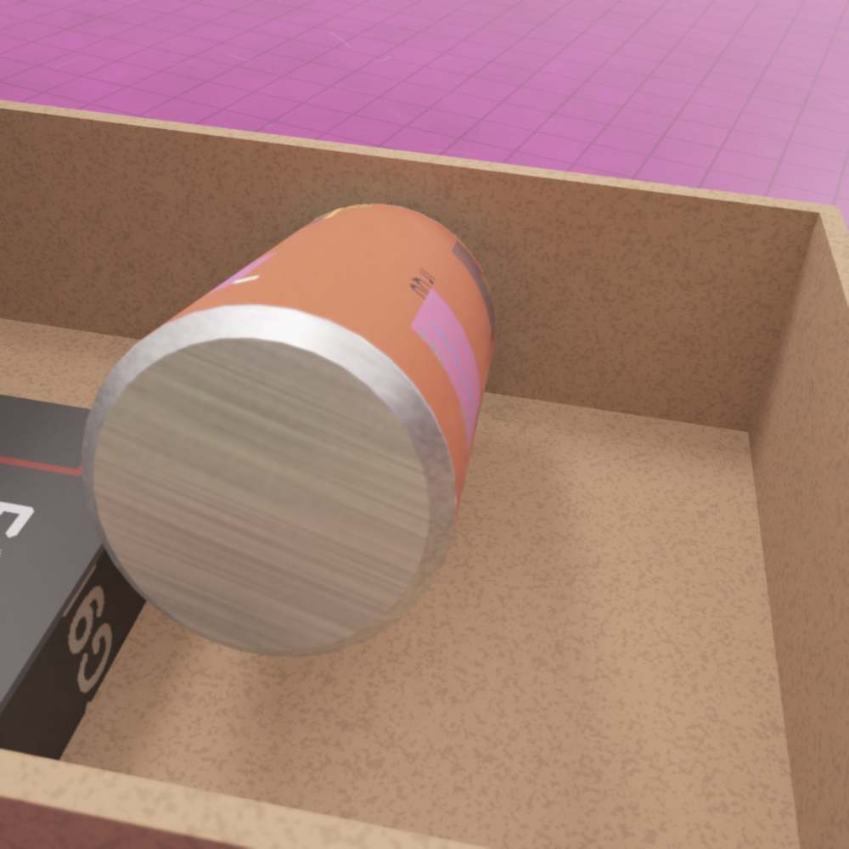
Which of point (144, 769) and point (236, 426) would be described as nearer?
point (236, 426)

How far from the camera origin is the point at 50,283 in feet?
1.026

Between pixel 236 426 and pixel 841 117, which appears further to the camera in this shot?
pixel 841 117

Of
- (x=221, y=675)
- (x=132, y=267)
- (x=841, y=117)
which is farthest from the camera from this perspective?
(x=841, y=117)

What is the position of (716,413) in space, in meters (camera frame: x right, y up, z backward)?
(0.087, 0.003, -0.297)

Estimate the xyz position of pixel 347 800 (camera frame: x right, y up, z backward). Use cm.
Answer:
(-1.5, -7.4, -19.6)

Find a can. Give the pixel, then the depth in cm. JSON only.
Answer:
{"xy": [298, 436], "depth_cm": 16.2}

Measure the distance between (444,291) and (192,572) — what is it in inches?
3.25

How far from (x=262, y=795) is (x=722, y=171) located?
369 mm

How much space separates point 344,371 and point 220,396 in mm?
21

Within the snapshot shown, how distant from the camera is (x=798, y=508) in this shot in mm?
231

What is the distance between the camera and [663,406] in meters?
0.299

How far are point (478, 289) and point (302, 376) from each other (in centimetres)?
10.1

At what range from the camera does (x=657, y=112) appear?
20.43 inches

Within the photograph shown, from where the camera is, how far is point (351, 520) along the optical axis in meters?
0.166

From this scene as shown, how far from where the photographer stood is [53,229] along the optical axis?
0.300m

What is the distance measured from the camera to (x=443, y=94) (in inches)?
20.56

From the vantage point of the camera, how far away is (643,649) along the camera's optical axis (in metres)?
0.230
